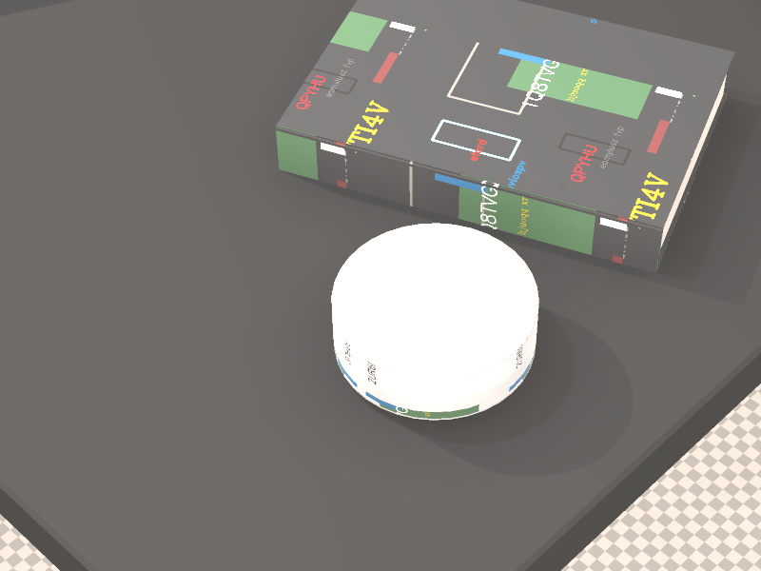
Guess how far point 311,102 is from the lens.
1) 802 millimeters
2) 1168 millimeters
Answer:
1
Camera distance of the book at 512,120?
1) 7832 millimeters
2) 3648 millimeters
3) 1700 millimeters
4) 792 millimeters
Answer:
4
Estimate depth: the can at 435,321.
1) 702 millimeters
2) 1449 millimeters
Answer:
1
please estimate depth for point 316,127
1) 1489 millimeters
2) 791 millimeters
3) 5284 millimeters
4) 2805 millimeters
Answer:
2
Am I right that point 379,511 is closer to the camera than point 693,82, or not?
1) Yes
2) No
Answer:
1
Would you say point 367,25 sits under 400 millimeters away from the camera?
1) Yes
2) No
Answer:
2
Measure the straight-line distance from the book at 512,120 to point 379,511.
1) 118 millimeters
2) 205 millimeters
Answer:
2
